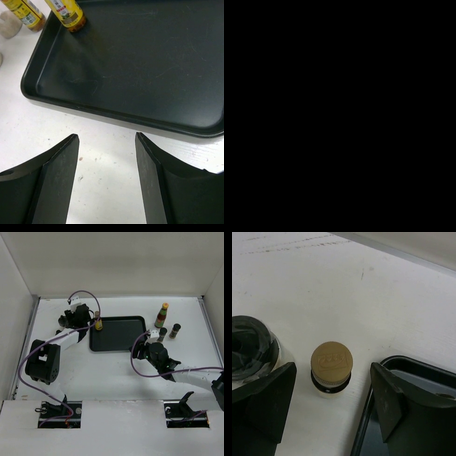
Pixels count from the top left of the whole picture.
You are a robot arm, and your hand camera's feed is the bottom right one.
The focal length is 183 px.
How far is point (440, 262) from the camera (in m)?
0.350
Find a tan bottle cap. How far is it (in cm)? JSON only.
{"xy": [331, 360], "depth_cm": 12.0}
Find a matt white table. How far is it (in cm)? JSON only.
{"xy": [332, 274], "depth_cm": 31.8}
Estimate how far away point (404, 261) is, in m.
0.334
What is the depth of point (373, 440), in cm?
24.6
